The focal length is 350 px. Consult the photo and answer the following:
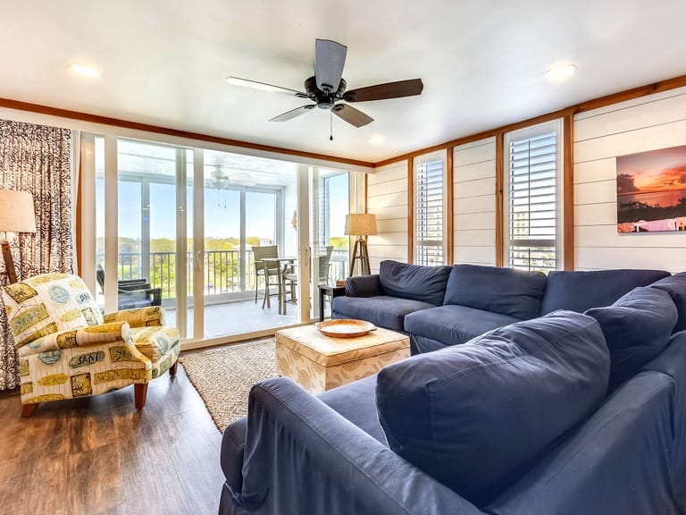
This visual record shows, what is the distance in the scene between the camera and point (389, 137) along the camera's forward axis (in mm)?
4086

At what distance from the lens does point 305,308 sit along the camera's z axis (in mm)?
4863

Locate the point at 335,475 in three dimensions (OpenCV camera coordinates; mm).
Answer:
(-17, 489, 782)

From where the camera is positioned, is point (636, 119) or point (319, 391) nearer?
point (319, 391)

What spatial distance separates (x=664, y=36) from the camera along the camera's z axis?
211cm

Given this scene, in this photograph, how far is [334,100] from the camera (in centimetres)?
248

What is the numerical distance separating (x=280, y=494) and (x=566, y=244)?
3.30 meters

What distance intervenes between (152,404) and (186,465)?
902 millimetres

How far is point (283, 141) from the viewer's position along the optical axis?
4.18m

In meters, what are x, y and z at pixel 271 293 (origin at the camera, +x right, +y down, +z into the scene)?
(-1.32, 0.67, 6.48)

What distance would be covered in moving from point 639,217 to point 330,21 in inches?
110

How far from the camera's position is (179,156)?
3912 millimetres

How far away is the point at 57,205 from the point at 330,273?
11.3 feet

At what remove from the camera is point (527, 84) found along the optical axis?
2.76 metres

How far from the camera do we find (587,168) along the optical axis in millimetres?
3115

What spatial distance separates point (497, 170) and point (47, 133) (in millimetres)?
4325

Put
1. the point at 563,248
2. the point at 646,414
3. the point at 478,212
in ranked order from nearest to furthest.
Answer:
the point at 646,414 < the point at 563,248 < the point at 478,212

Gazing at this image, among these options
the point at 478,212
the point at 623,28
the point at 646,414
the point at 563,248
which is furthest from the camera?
the point at 478,212

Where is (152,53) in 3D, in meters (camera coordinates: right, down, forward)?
(-1.23, -1.32, 2.25)

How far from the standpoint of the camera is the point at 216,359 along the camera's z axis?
11.6 feet

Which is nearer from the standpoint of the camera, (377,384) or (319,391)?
(377,384)

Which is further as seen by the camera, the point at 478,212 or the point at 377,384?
the point at 478,212

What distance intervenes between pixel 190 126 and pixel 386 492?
12.6 feet
